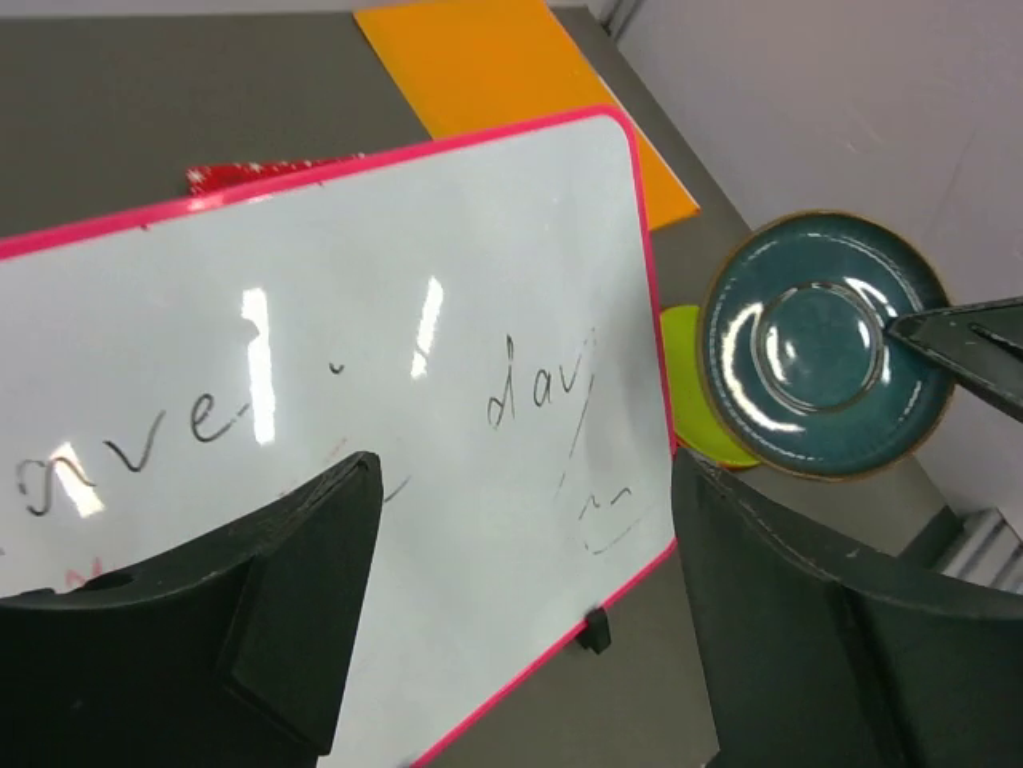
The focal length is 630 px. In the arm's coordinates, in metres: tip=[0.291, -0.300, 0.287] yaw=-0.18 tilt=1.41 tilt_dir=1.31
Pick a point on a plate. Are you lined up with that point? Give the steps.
Plate: pixel (822, 396)
Where the gripper would land if it went straight down: (344, 628)
Offset right in the picture ≈ 0.198 m
Offset up in the picture ≈ 0.097 m
Picture right, in the arm's axes = (cos(yaw), sin(yaw)) = (cos(-0.18), sin(-0.18)) = (0.984, -0.179)
Picture up, in the arm's axes = (-sin(yaw), cos(yaw)) = (0.179, 0.984)
Move = offset right × picture right + offset up × picture up = 0.198 × (0.984, -0.179) + 0.097 × (0.179, 0.984) = (0.212, 0.060) m
Target = tip + move = (0.291, -0.300) + (0.212, 0.060) = (0.503, -0.240) m
Length of the move = √(0.212² + 0.060²) = 0.220 m
Lined up (within 0.02 m)? 0.220 ≥ 0.02, so no
